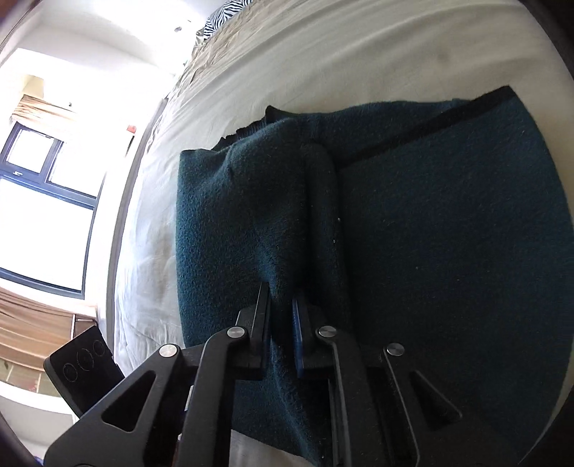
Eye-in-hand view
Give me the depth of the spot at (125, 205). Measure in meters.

~1.261 m

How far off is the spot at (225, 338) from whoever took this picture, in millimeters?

~76 mm

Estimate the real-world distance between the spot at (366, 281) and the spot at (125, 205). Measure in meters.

~1.610 m

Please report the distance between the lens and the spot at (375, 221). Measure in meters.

~0.143 m

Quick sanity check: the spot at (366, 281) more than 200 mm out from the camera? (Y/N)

N

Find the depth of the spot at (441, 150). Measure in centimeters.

~11.9 cm

